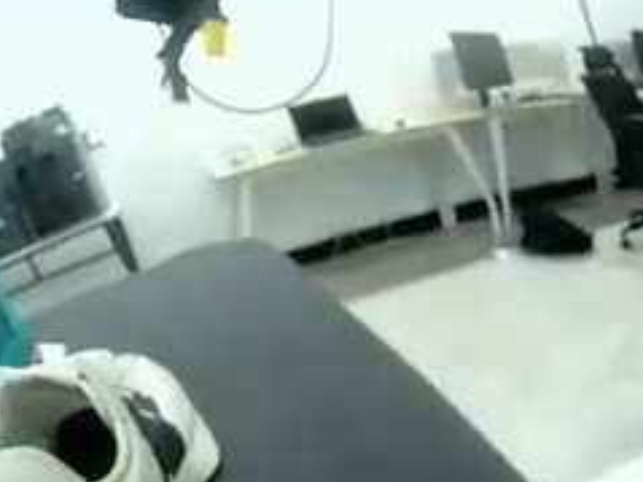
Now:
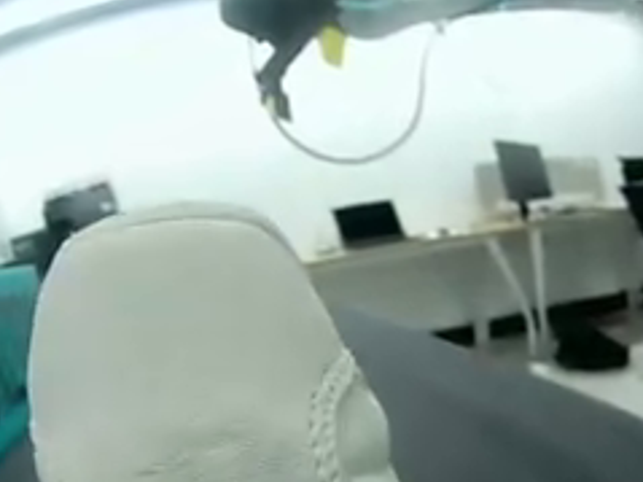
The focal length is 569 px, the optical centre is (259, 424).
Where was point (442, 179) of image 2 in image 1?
[398, 69]
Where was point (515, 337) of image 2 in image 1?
[480, 222]
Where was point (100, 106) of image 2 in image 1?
[46, 31]
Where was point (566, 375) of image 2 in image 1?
[530, 261]
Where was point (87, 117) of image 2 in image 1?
[33, 44]
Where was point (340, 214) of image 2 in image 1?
[295, 111]
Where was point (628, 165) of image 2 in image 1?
[588, 55]
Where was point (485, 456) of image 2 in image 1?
[304, 436]
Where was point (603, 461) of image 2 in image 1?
[387, 446]
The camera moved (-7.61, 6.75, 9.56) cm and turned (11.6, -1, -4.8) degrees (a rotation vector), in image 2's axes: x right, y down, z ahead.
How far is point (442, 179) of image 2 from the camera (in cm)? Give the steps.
In image 1: (398, 69)
Lens distortion: too large to triangulate
Depth ≈ 305.3 cm
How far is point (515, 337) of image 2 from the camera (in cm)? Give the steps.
In image 1: (480, 222)
Lens distortion: too large to triangulate
Depth ≈ 325.5 cm
